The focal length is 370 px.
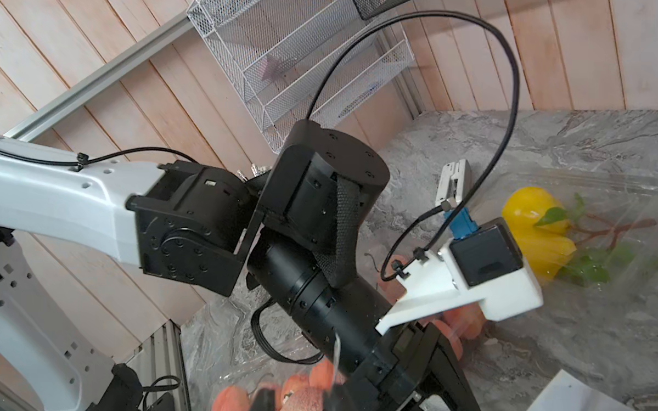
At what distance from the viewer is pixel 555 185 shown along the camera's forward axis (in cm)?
49.3

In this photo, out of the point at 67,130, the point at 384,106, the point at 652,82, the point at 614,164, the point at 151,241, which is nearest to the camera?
the point at 151,241

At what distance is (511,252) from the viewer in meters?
0.201

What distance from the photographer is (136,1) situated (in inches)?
25.45

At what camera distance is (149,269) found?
0.242 m

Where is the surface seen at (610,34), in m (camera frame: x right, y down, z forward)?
(0.374, -0.214, 0.517)

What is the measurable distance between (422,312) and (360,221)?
0.060 meters

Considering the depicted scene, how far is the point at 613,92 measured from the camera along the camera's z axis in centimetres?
55.9

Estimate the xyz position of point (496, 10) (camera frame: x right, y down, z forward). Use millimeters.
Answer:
(272, -300, 619)

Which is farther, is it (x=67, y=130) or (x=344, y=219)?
(x=67, y=130)

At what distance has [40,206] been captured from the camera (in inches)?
9.51

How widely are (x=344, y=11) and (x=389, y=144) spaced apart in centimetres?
28.9

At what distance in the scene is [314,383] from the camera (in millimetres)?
390

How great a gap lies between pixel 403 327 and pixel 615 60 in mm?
532

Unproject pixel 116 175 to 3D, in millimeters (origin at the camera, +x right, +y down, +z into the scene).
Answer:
(-146, -19, 241)

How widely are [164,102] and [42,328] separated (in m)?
0.464

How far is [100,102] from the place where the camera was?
2.135ft

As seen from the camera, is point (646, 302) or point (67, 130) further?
point (67, 130)

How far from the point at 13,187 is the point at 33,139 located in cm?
49.6

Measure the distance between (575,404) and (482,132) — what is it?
0.531 m

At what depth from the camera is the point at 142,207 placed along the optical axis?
0.730 feet

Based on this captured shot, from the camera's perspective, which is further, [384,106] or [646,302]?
[384,106]

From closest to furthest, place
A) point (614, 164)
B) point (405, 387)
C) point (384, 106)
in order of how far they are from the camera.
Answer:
point (405, 387)
point (614, 164)
point (384, 106)
